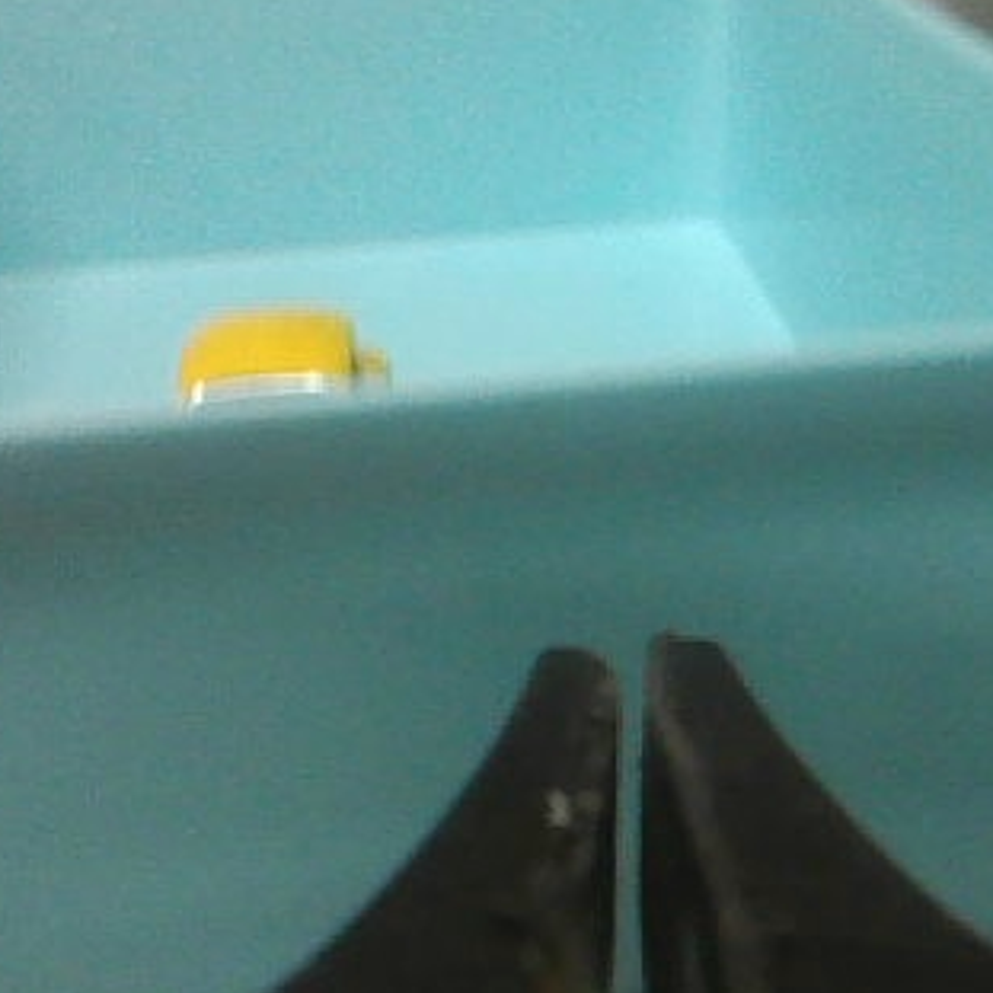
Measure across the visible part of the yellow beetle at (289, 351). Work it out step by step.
Actual size ≈ 3.4 cm
Opposite edges: (183, 362), (358, 344)
Apparent size = √((358 − 183)² + (362 − 344)²) = 176 px
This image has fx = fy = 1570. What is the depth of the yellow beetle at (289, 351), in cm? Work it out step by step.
Depth = focal length × actual size ÷ apparent size = 1570 × 3.4 ÷ 176 = 30.3 cm
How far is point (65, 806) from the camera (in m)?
0.172
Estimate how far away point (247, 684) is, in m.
0.167
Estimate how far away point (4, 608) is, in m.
0.158
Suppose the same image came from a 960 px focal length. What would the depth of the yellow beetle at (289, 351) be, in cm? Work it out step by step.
Depth = focal length × actual size ÷ apparent size = 960 × 3.4 ÷ 176 = 18.5 cm
